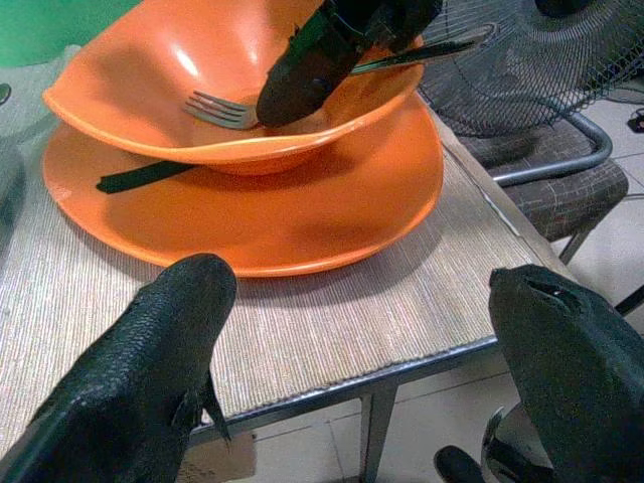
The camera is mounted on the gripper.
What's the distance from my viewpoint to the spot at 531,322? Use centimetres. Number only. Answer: 8
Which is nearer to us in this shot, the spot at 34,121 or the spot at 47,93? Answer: spot at 47,93
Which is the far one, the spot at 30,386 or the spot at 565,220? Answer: spot at 565,220
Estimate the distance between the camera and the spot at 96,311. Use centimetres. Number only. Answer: 19
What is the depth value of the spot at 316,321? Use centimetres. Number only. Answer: 18
